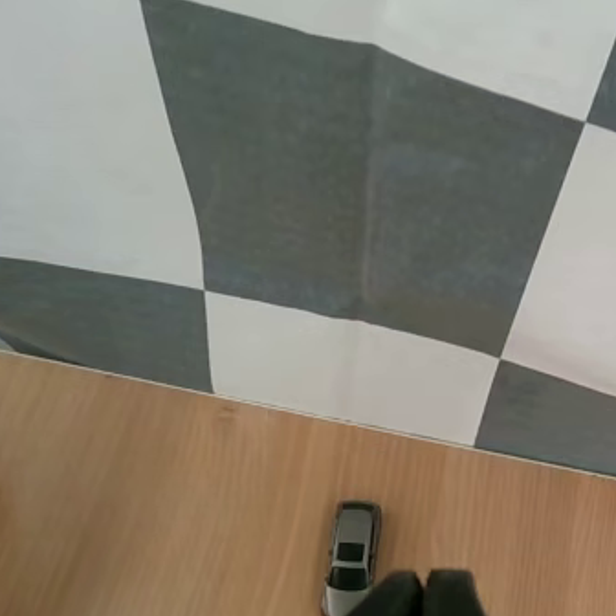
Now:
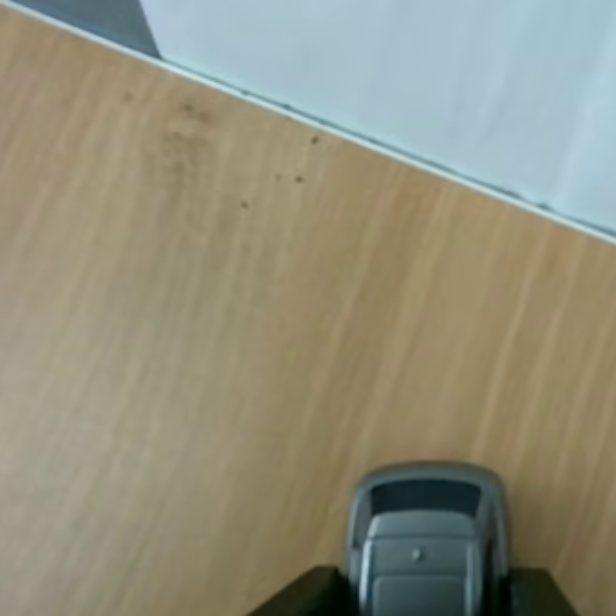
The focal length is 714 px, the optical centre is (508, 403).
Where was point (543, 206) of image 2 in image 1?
[345, 420]
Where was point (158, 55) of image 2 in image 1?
[212, 394]
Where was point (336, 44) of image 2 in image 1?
[274, 386]
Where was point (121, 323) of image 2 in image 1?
[214, 479]
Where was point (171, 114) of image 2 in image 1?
[219, 411]
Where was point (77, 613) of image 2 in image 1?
[213, 569]
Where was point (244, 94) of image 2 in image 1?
[242, 401]
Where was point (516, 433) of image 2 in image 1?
[346, 492]
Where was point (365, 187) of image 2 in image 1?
[286, 424]
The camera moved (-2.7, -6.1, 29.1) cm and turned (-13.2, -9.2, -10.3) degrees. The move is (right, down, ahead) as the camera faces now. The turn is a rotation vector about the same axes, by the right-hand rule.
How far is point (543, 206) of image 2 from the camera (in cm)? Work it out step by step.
Match in image 1: (345, 420)
Lens distortion: small
With the camera's turn undone = (345, 420) rotated by (13.2, 9.2, 10.3) degrees = (474, 236)
Parallax in x = 474 - 543 = -69 px
Pixels from centre = 474 - 508 = -34 px
Depth = (focal length * move right - pixels from centre * move ahead) / parallax = (714 * (-2.7) - (-34) * 29.1) / (-69) = (-1927.8 - (-989.4)) / (-69) = -938.4 / (-69) = 13.6 cm
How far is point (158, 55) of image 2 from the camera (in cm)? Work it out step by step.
Match in image 1: (212, 394)
Lens distortion: small
With the camera's turn undone = (212, 394) rotated by (13.2, 9.2, 10.3) degrees = (351, 189)
Parallax in x = 351 - 158 = 193 px
Pixels from centre = 351 - 508 = -157 px
Depth = (focal length * move right - pixels from centre * move ahead) / parallax = (714 * (-2.7) - (-157) * 29.1) / 193 = (-1927.8 - (-4568.7)) / 193 = 2640.9 / 193 = 13.7 cm
